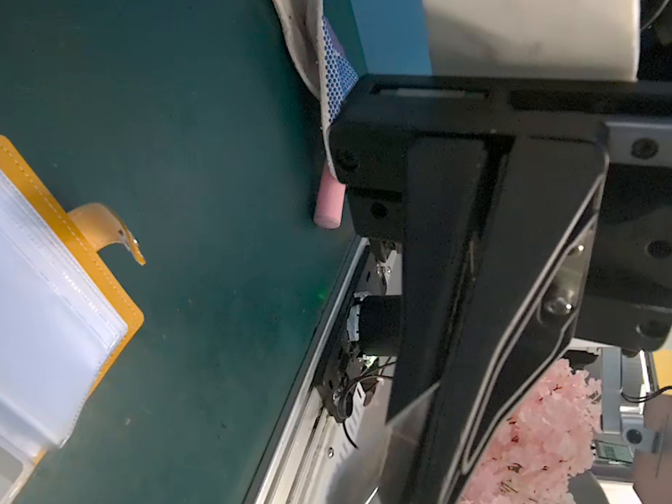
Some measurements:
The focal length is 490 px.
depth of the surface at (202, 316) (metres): 0.32
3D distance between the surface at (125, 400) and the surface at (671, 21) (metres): 0.28
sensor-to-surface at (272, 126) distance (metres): 0.41
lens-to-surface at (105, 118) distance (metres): 0.26
